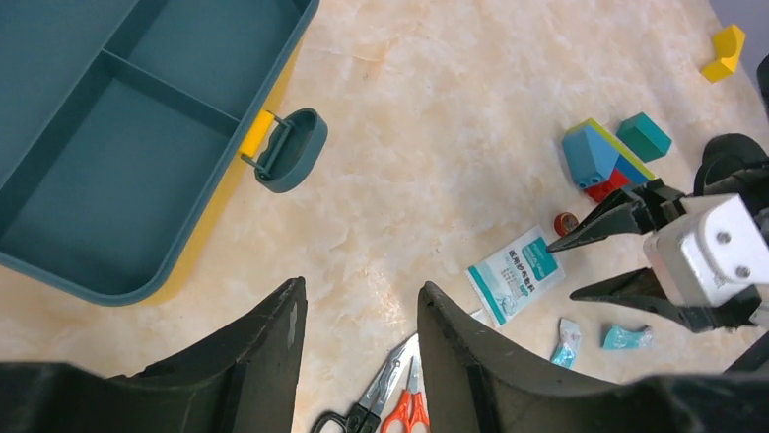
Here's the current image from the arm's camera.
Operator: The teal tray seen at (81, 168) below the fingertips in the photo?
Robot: no
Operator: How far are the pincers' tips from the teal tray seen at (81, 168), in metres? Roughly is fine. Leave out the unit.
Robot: 0.16
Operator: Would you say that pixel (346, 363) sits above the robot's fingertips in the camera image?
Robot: no
